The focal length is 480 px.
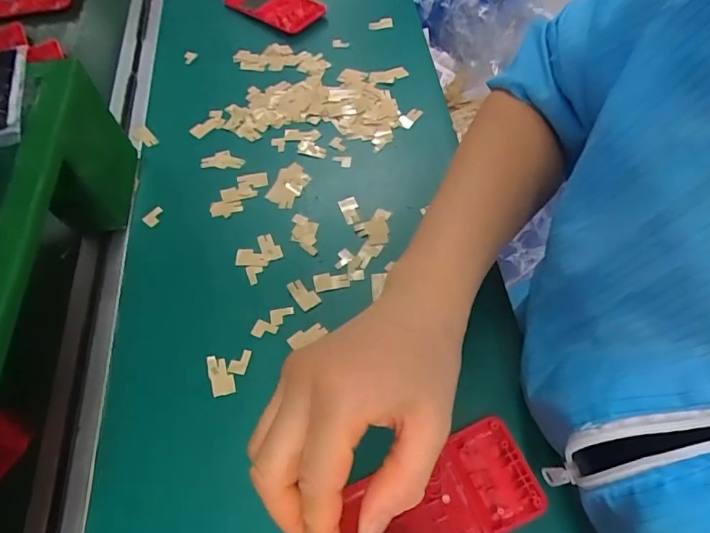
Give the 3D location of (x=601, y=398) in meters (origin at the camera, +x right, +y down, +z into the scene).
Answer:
(0.110, 0.059, 0.212)

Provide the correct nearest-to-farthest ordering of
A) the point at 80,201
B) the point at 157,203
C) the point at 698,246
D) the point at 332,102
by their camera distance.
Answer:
the point at 698,246
the point at 80,201
the point at 157,203
the point at 332,102

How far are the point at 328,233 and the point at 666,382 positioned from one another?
0.910ft

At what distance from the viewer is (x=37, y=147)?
0.34m

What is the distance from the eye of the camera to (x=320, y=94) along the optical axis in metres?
0.50

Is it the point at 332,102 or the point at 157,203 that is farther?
the point at 332,102

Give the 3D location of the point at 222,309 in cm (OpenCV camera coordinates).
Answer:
(-10.3, 3.3, 38.2)

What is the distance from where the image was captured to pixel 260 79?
52.5 centimetres

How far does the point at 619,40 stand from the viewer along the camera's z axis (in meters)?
0.25

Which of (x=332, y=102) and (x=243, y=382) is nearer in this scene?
(x=243, y=382)

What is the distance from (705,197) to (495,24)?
0.70 m

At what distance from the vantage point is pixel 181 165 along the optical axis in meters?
0.47

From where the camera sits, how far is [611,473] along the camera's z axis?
0.686 feet

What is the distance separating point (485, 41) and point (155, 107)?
0.54 m

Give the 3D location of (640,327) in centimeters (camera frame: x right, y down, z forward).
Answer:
(13.2, 2.8, 21.9)

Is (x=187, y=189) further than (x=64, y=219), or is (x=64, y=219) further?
(x=187, y=189)

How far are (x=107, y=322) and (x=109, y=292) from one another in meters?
0.03

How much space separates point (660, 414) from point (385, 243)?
0.814 ft

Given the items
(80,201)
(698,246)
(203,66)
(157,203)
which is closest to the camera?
(698,246)

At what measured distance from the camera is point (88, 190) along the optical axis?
0.38m

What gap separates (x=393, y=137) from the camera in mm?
468

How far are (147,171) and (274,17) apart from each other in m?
0.25

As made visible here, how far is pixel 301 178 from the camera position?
1.467 feet
